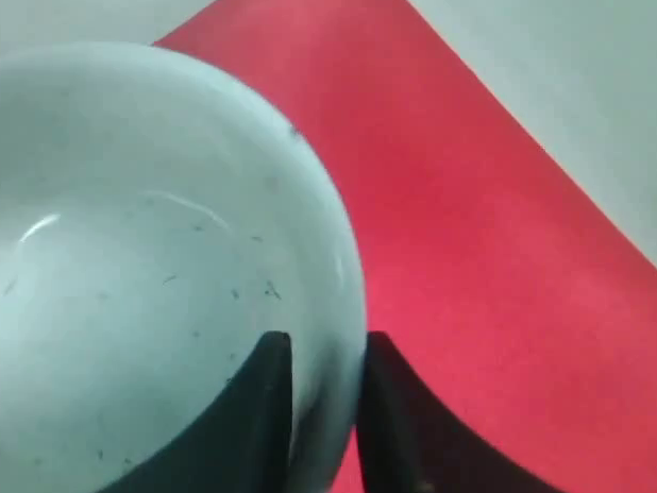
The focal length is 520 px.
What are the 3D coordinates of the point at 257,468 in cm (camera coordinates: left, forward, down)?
(0.9, 6.9, 2.8)

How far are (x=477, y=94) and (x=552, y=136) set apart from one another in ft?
0.10

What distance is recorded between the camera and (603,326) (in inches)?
6.10

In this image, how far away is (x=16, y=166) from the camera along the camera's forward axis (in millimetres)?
125

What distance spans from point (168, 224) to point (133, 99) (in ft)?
0.11

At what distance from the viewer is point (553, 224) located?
0.16m

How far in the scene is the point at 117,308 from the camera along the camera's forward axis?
133 mm

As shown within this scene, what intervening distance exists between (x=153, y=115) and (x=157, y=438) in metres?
0.07

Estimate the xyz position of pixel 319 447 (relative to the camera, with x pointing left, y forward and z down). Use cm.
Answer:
(0.2, 9.7, 3.6)

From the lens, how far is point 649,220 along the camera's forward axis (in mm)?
171

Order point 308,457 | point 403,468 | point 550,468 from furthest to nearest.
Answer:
point 550,468 → point 308,457 → point 403,468

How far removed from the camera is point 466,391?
0.15 m

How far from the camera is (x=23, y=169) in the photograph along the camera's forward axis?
126 mm

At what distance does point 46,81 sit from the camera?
0.362 ft

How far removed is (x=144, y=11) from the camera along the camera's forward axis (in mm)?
204

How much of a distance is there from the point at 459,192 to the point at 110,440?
0.12 m

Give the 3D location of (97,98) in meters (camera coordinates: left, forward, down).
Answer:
(0.051, 0.114, -0.033)

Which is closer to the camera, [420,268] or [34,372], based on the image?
[34,372]

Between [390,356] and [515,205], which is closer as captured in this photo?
[390,356]

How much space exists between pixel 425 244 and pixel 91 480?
10.8 centimetres

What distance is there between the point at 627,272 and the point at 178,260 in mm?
129

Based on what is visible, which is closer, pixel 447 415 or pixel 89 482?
pixel 447 415

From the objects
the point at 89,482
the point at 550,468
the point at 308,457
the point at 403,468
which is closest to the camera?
the point at 403,468
